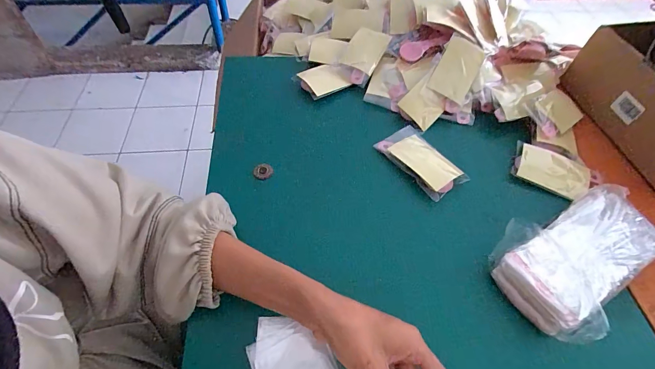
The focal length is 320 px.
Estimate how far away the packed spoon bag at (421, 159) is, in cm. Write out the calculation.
Edges: (391, 135), (451, 189)
Physical span ≈ 11.3 cm
Span in the image = √((451 − 391)² + (189 − 135)²) = 81 px
Depth = focal length × physical span / span in the image = 320 × 11.3 / 81 = 44.6 cm
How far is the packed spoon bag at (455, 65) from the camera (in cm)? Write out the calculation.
Edges: (470, 41), (444, 96)
Physical span ≈ 9.2 cm
Span in the image = √((470 − 444)² + (96 − 41)²) = 61 px
Depth = focal length × physical span / span in the image = 320 × 9.2 / 61 = 48.3 cm
